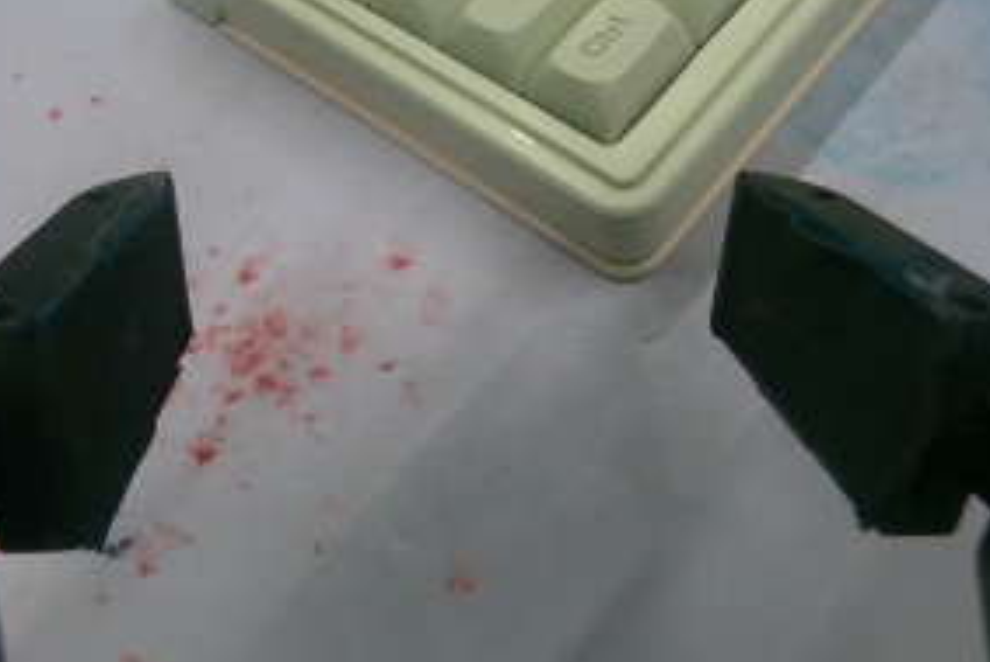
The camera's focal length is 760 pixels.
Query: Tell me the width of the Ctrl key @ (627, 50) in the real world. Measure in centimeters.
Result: 2.3cm.
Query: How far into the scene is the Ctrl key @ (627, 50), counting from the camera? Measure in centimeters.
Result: 11.6cm.
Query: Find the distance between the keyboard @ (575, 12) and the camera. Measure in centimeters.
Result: 12.6cm.
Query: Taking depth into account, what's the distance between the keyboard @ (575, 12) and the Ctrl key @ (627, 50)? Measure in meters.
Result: 0.015m.
